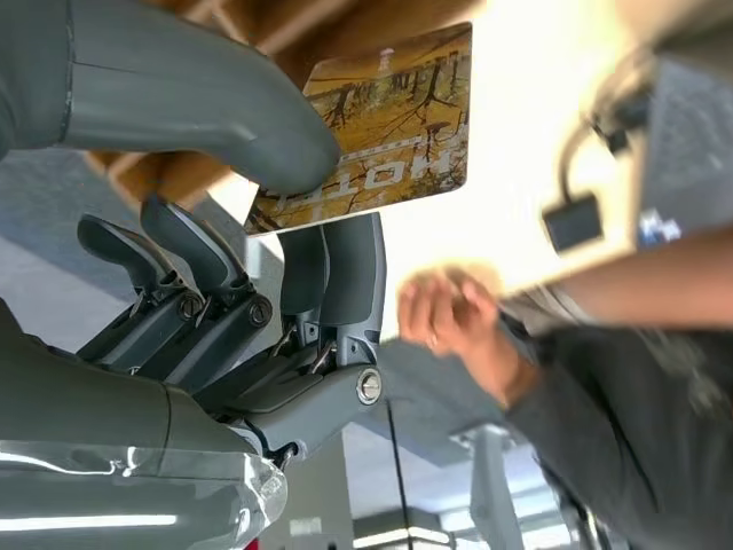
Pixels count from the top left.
Q: What's the distance from my viewpoint to the spot at pixel (x=594, y=277)? (in cm)
A: 58.8 cm.
Q: Looking at this photo, would you say the spot at pixel (x=628, y=460) is nearer to the camera than the spot at pixel (x=403, y=304)?
A: No.
Q: How far is the spot at pixel (x=434, y=308) from where the picture was taken? (in cm)
A: 48.3 cm.
Q: Please tell me the depth of the spot at pixel (x=434, y=332) as seen from the camera. (in cm)
A: 48.6 cm.
Q: the spot at pixel (x=675, y=251) further than 70 cm from cam
A: No.
